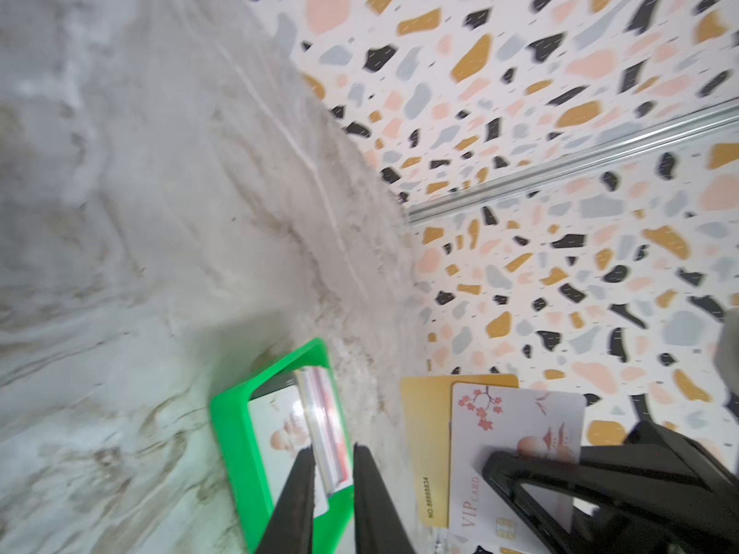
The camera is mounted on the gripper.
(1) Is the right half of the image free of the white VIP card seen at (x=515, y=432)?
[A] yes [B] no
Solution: B
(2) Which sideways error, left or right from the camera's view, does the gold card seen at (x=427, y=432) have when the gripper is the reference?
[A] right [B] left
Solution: A
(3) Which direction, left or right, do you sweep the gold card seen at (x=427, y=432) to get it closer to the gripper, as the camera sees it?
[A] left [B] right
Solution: A
